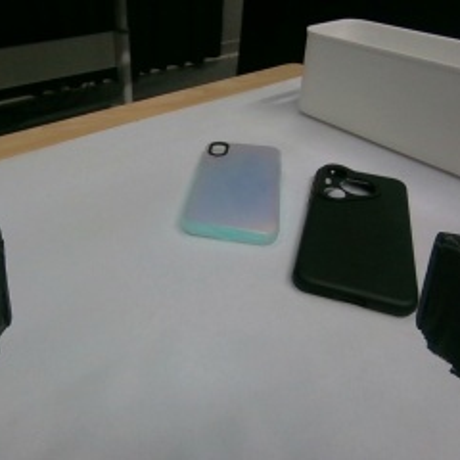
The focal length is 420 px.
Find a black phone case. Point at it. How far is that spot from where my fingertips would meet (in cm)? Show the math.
Where the fingertips would meet: at (210, 258), depth ≈ 11.4 cm
Black phone case: at (353, 269), depth ≈ 27.6 cm
Forward = object depth - fingertip depth = 27.6 - 11.4 = 16.2 cm
Right of the fingertips ≈ 10.9 cm
Down from the fingertips ≈ 1.8 cm
Total distance = sqrt(forward^2 + right^2 + down^2) = sqrt(16.2^2 + 10.9^2 + 1.8^2) = 19.6 cm
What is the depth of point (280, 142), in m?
0.446
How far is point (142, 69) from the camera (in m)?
2.516
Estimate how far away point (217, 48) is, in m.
2.791
